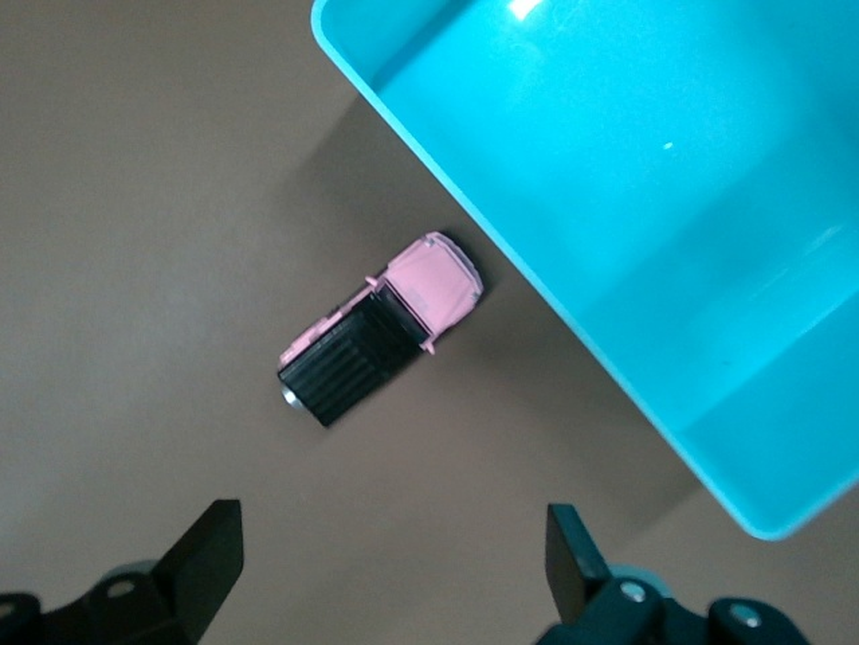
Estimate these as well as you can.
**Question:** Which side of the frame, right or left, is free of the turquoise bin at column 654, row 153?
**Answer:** Left

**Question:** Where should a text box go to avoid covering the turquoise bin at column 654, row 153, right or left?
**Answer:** Left

